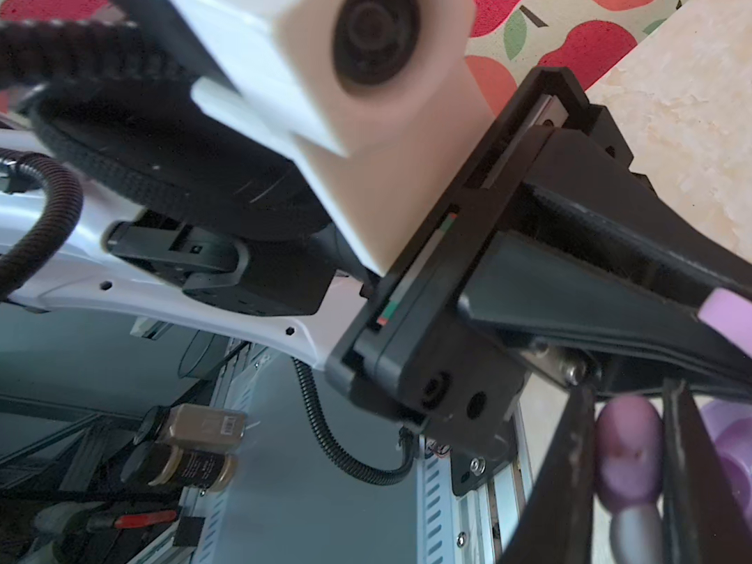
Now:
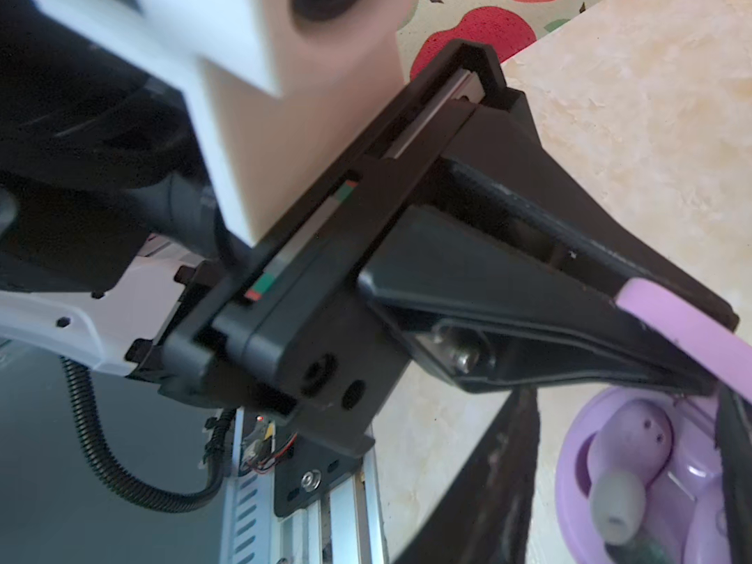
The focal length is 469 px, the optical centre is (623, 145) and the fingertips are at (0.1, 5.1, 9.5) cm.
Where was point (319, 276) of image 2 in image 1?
[427, 302]
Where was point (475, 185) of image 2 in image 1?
[555, 206]
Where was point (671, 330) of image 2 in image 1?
out of view
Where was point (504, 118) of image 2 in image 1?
[580, 138]
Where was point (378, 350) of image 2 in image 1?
[494, 364]
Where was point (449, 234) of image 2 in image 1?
[531, 257]
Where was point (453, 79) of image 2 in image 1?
[537, 105]
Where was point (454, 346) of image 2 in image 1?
[561, 358]
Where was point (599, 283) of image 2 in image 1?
[685, 294]
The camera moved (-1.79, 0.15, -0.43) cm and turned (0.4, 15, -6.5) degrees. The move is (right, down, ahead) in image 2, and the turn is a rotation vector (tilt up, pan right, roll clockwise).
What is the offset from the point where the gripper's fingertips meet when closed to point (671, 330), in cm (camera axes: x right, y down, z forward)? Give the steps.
Match in image 1: out of view, so can't triangulate
Estimated depth ≈ 9.2 cm
Right of the camera ≈ 0.9 cm
Down from the camera ≈ 3.4 cm
Offset = (right, down, depth) - fingertips = (0.9, 3.4, 9.2) - (0.1, 5.1, 9.5) = (0.8, -1.7, -0.3) cm
If I closed now, would that point be between the fingertips? maybe
